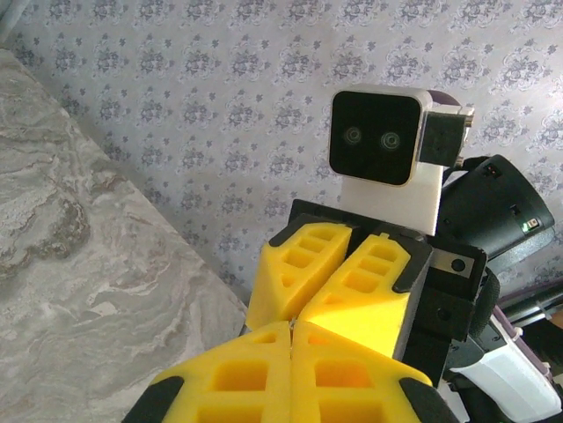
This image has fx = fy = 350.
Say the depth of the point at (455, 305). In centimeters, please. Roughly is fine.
about 16 centimeters

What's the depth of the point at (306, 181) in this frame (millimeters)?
about 647 millimeters

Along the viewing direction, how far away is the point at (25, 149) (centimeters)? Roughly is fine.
about 50 centimeters

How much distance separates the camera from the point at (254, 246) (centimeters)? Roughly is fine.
about 71 centimeters

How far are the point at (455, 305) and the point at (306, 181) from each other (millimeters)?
about 503 millimeters

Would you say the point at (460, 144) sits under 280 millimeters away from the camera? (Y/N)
Y

